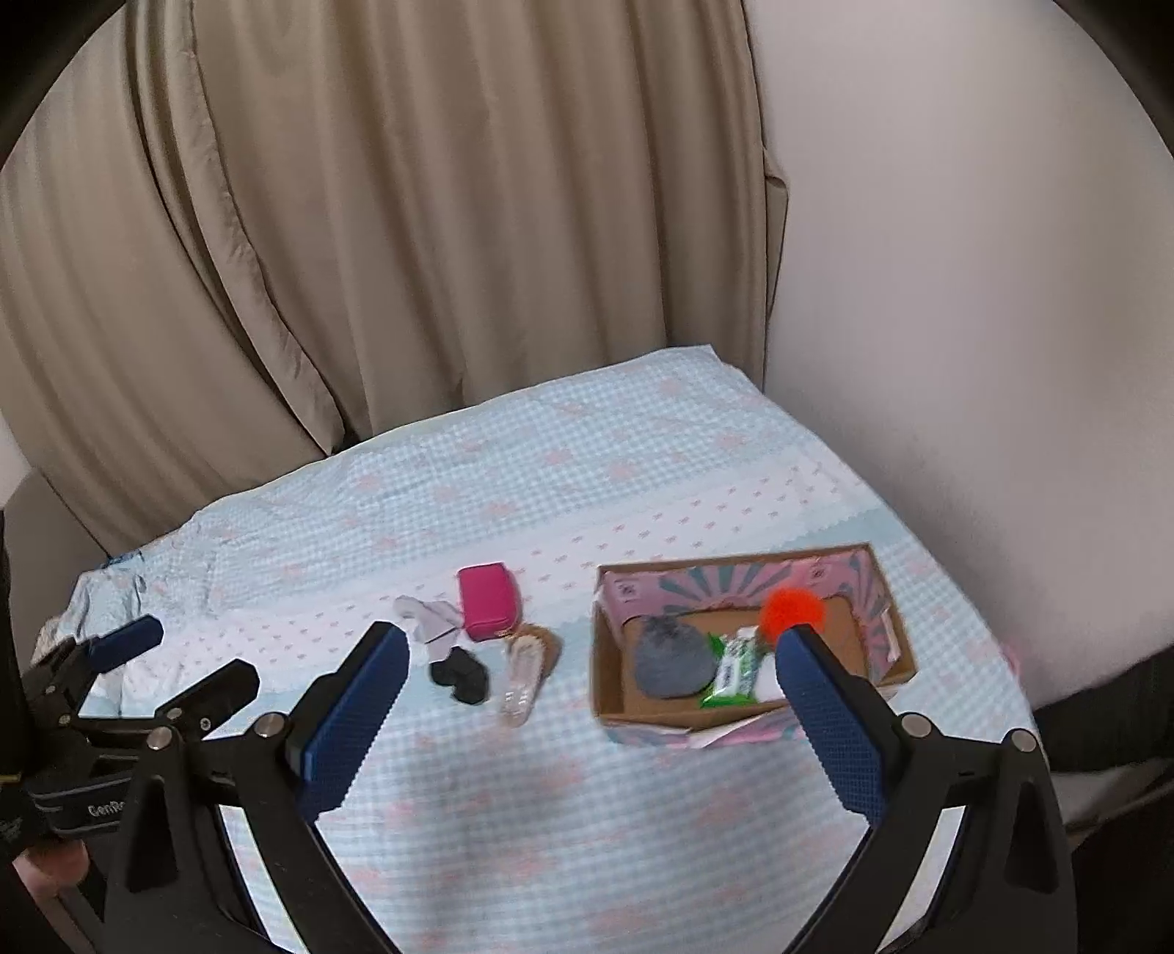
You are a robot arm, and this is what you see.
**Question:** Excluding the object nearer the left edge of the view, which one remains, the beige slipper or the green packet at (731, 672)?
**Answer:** The green packet.

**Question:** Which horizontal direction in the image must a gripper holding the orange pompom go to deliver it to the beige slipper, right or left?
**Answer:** Left.

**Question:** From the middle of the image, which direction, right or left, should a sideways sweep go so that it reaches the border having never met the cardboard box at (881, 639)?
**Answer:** Left.

